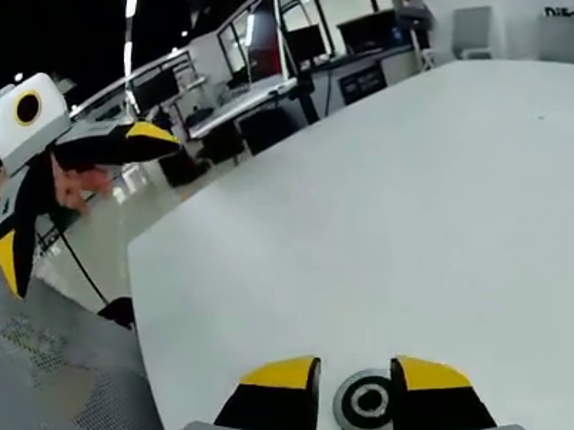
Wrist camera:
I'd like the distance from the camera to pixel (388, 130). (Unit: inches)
The distance between the lens and pixel (388, 130) is 19.2 inches.
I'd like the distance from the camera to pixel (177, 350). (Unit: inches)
The distance between the lens and pixel (177, 350) is 9.6 inches.
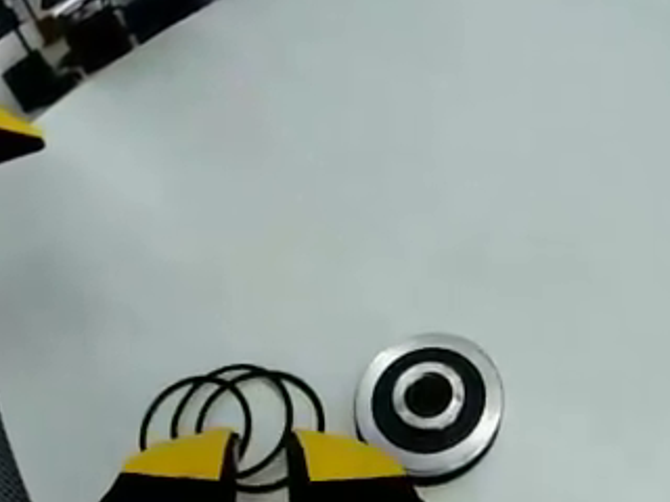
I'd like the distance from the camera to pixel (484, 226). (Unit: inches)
The distance between the lens and pixel (484, 226) is 6.9 inches.
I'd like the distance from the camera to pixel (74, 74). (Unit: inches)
The distance between the lens and pixel (74, 74) is 115.8 inches.
